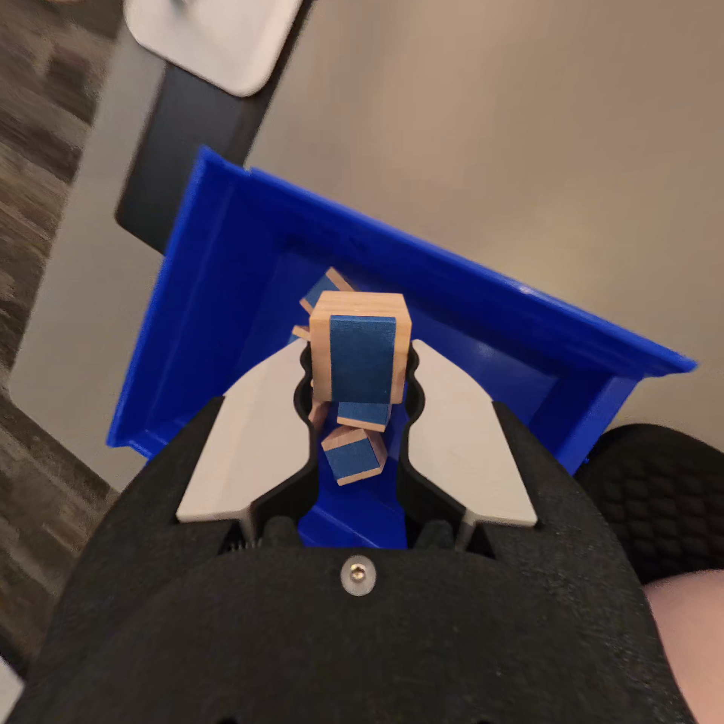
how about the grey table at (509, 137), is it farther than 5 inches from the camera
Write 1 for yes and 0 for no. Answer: 1
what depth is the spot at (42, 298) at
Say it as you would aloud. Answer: Fourteen inches
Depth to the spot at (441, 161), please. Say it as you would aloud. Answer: Ten inches
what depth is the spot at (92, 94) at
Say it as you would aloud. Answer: Forty-six inches
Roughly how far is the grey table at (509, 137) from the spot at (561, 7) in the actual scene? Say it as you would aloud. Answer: Three inches
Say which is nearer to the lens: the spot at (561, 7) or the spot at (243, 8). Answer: The spot at (561, 7)
